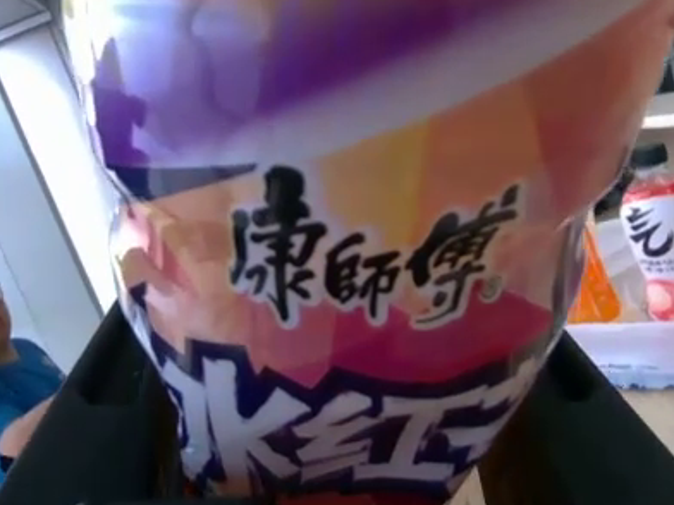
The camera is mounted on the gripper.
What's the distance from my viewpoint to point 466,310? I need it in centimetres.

I'd estimate 6.3 cm.

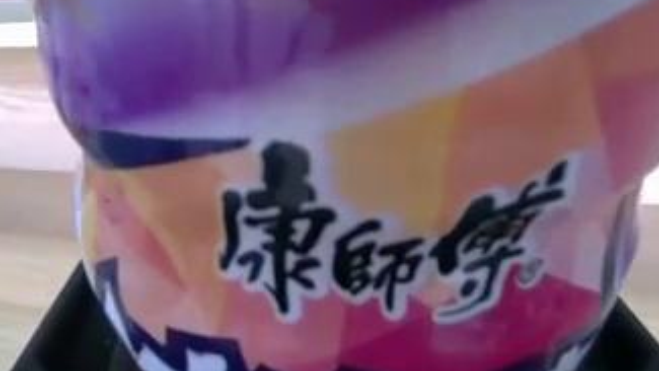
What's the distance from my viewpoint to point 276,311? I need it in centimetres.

I'd estimate 6.2 cm.

